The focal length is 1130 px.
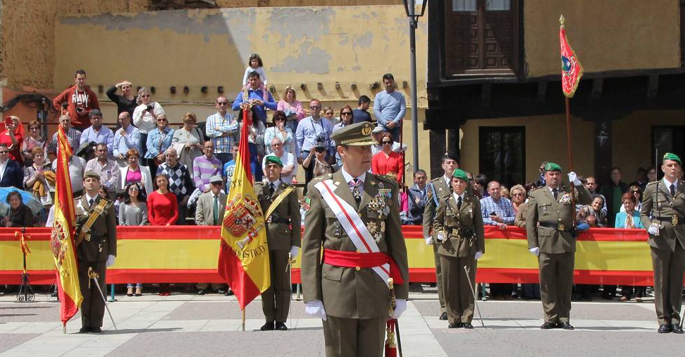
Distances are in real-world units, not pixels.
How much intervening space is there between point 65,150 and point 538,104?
1184cm

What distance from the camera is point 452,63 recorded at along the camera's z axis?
73.5ft

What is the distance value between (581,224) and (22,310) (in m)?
8.04

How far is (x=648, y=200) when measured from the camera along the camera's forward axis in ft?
44.1

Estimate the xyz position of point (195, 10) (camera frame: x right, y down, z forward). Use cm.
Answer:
(-334, -382, 2584)

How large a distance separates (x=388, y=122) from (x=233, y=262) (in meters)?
7.14

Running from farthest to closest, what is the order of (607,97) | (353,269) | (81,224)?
1. (607,97)
2. (81,224)
3. (353,269)

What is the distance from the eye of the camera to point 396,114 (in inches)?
794

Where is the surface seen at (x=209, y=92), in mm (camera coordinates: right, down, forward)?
(-3039, -1976, 25997)

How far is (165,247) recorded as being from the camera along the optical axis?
1716 centimetres

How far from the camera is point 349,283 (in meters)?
6.94

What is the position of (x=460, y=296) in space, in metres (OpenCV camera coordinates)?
(1.37, 1.37, 13.12)

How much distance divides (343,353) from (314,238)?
751 mm

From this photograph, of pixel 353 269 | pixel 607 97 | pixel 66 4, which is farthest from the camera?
pixel 66 4

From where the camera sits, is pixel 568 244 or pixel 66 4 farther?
pixel 66 4

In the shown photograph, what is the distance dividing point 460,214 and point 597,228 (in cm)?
410

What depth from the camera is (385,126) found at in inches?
776

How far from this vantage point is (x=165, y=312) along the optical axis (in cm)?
1495

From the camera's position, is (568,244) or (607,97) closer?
(568,244)

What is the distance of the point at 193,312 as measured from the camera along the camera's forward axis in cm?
1486

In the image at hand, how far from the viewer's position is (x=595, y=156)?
2265 cm

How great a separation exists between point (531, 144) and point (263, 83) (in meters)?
6.96
